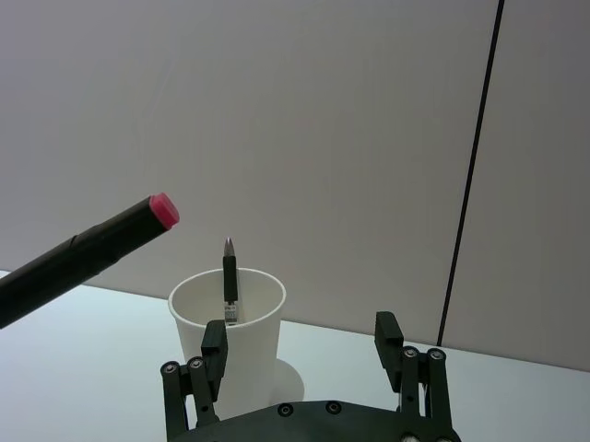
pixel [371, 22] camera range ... 31.3 cm.
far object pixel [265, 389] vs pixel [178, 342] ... Pixel [178, 342].
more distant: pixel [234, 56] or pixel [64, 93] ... Pixel [64, 93].
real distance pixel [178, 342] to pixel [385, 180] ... 28.6 cm.
